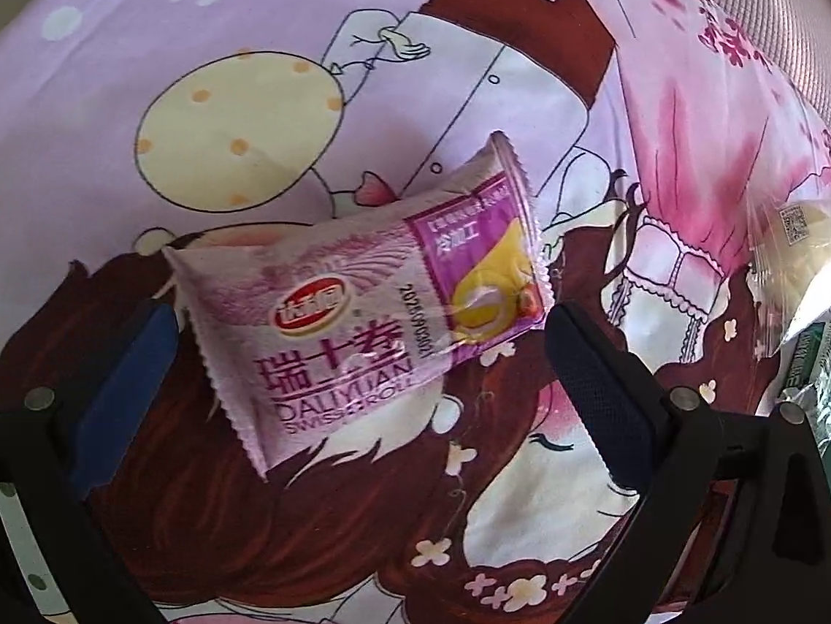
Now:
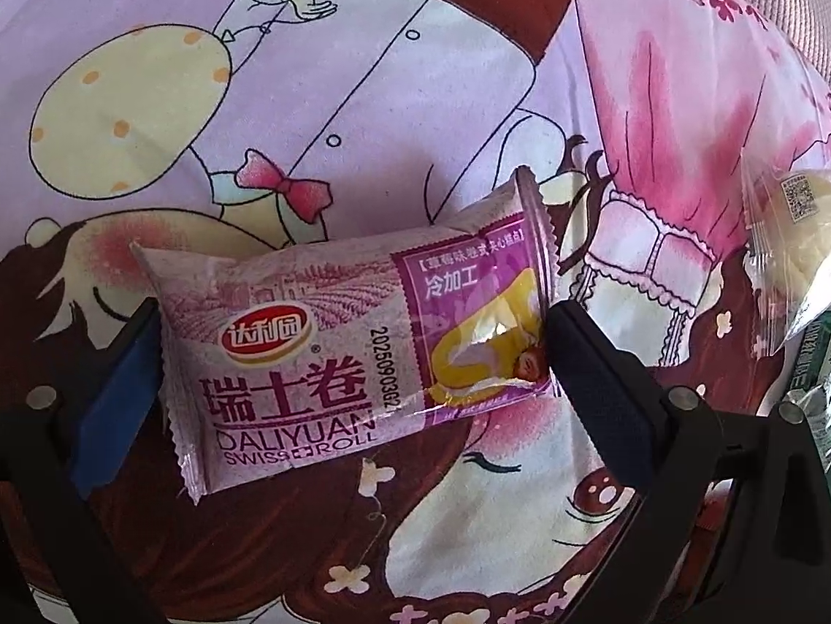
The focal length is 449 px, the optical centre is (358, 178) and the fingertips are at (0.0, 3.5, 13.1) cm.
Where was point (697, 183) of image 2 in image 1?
[710, 210]
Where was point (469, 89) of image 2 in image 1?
[538, 128]
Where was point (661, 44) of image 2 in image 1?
[683, 88]
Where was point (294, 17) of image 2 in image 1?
[394, 56]
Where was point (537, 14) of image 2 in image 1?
[588, 63]
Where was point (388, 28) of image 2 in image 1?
[473, 71]
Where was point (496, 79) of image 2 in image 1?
[559, 120]
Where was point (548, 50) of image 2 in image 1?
[597, 95]
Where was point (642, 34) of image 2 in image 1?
[668, 80]
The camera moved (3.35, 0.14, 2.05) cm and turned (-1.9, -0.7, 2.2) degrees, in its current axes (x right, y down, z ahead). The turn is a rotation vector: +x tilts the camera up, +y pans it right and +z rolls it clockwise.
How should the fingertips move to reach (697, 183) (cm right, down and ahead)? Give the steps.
Same point in image 1: (710, 210)
Lens distortion: too large to triangulate
Estimated depth ≈ 14.1 cm
Right of the camera ≈ 13.5 cm
Down from the camera ≈ 0.2 cm
Offset = (right, down, depth) - fingertips = (13.5, 0.2, 14.1) - (0.0, 3.5, 13.1) = (13.5, -3.3, 1.0) cm
Would closing now pinch that exact spot? no
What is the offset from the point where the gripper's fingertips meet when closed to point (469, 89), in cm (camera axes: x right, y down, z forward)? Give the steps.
Same point in image 1: (538, 128)
Lens distortion: too large to triangulate
Estimated depth ≈ 13.6 cm
Right of the camera ≈ 3.5 cm
Down from the camera ≈ -2.8 cm
Offset = (right, down, depth) - fingertips = (3.5, -2.8, 13.6) - (0.0, 3.5, 13.1) = (3.5, -6.3, 0.5) cm
Would closing now pinch that exact spot? no
